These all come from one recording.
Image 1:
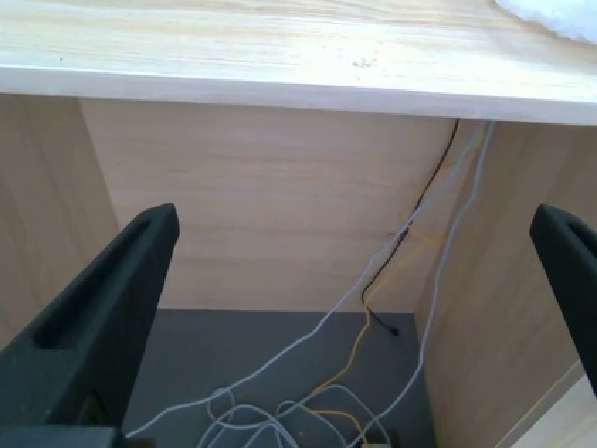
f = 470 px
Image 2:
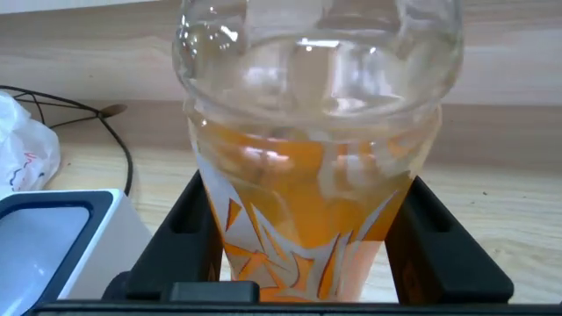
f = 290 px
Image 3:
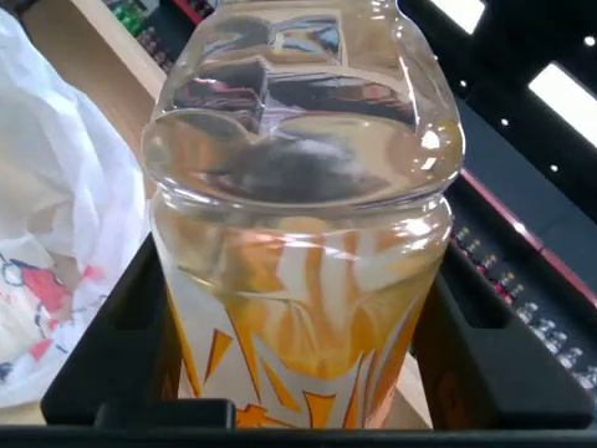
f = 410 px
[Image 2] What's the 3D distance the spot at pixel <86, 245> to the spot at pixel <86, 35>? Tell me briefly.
Best guess: 0.408 m.
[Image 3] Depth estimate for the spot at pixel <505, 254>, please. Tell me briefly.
Roughly 2.262 m.
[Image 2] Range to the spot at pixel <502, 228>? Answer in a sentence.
It's 0.223 m away.
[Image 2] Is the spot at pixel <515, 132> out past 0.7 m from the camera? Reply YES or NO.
NO
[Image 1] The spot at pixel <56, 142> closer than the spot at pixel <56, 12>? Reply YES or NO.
NO
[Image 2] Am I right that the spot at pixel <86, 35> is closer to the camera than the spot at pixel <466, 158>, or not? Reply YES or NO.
NO
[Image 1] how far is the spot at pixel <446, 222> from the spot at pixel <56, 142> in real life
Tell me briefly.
Approximately 0.750 m.
